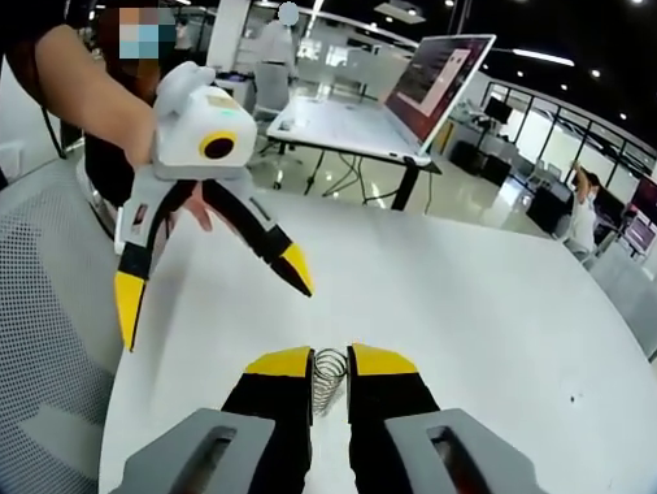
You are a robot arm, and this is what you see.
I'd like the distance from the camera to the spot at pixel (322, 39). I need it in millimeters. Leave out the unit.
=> 4309
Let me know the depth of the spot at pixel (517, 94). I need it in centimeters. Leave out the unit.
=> 425.4
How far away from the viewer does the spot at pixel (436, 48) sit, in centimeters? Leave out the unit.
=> 44.6
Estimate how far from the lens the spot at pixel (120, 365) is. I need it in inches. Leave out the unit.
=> 7.3
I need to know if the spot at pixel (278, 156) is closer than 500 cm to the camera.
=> Yes
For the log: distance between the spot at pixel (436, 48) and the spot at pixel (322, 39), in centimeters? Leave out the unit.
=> 532.3
